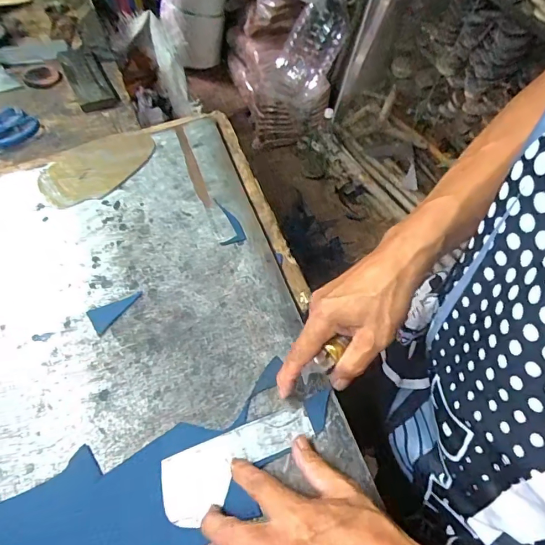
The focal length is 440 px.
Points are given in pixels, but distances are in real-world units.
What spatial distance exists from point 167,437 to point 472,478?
24.4 cm

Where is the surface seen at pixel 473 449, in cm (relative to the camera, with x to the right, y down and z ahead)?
(14.1, 12.3, 30.7)

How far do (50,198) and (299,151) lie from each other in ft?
4.640

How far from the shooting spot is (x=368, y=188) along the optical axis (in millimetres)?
1722

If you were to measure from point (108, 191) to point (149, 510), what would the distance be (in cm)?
35.2

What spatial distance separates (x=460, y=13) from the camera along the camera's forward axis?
144.1 centimetres

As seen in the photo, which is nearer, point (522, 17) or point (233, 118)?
point (522, 17)

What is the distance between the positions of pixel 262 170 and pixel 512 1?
985mm

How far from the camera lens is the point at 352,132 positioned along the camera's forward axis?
6.060 feet

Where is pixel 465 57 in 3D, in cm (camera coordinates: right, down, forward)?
(62.7, -69.8, 142.3)

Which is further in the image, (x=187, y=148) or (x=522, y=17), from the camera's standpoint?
(x=522, y=17)

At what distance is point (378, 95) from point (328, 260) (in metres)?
0.782

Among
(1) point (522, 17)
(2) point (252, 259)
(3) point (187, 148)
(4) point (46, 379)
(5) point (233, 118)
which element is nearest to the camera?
(4) point (46, 379)

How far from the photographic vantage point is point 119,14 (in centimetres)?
102.5

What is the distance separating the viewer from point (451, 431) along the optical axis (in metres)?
0.326

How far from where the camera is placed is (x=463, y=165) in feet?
1.202

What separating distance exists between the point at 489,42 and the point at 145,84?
3.484 ft

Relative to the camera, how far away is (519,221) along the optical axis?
25.9 centimetres

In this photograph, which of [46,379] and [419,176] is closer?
[46,379]

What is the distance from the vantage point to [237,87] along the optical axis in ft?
6.721

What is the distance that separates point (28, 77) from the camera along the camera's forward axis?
69.0 centimetres

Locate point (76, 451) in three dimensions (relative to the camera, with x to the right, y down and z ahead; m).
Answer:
(-0.169, 0.153, 0.376)

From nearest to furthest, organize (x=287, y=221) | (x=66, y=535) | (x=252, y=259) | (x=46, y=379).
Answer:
1. (x=66, y=535)
2. (x=46, y=379)
3. (x=252, y=259)
4. (x=287, y=221)
